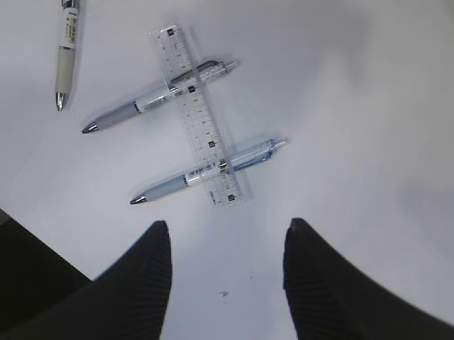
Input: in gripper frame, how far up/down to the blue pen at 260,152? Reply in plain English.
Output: The gripper's vertical error to the blue pen at 260,152, expressed in its own frame, is 0.049m down.
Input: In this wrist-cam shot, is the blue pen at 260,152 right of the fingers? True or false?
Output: True
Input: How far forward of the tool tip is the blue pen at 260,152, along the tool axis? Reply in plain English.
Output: Along the tool axis, the blue pen at 260,152 sits beyond the tool tip by 0.176m.
